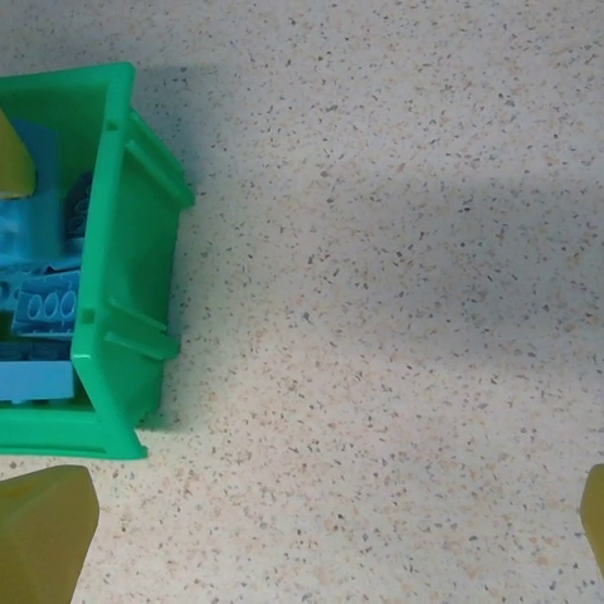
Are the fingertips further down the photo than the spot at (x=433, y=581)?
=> no
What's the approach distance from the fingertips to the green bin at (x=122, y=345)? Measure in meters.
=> 0.115
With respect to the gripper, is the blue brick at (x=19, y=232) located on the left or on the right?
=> left
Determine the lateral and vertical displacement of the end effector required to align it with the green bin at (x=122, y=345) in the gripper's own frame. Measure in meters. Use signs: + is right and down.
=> (-0.092, 0.037)
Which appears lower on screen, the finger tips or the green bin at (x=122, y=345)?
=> the finger tips
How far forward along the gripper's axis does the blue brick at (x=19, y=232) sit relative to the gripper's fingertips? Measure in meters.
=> 0.142
